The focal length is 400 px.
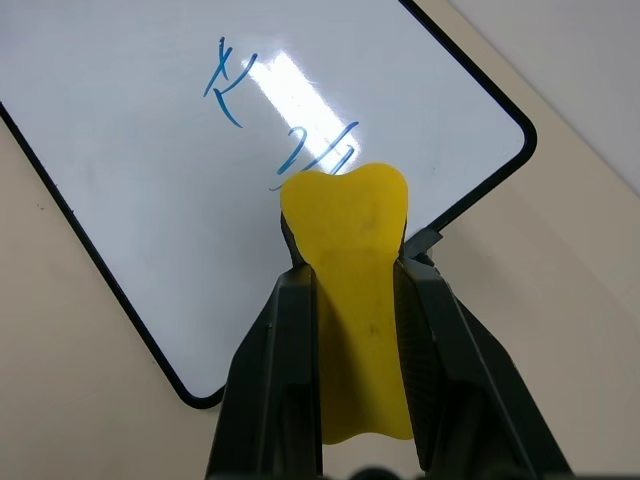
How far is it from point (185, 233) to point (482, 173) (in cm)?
14.3

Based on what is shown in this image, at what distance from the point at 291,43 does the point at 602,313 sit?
0.24 metres

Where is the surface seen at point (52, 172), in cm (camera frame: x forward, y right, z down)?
(20.8, -14.0, -3.6)

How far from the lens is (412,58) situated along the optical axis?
0.597 feet

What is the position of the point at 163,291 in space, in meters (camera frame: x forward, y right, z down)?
(0.199, -0.076, 0.026)

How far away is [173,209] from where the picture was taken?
0.654 ft

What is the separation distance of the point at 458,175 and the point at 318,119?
0.230 ft

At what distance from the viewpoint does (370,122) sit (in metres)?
0.18

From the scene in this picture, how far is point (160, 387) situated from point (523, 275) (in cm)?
21.3

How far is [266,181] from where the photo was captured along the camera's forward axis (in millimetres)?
193

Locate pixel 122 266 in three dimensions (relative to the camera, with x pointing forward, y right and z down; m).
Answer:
(0.202, -0.099, 0.014)

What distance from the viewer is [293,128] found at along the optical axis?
191 mm

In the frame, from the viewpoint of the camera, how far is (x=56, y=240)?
0.682 feet

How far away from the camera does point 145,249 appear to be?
20.0 centimetres

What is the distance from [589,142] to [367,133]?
0.538ft

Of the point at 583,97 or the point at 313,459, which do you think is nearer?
the point at 313,459

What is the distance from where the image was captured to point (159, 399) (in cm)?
19.4

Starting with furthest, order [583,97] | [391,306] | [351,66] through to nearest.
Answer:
[583,97]
[351,66]
[391,306]

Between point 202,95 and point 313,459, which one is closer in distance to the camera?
point 313,459

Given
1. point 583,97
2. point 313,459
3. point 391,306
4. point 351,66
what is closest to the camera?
point 313,459

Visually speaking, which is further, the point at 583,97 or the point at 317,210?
the point at 583,97

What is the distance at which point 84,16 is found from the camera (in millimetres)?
210

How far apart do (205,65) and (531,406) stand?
20.0 centimetres
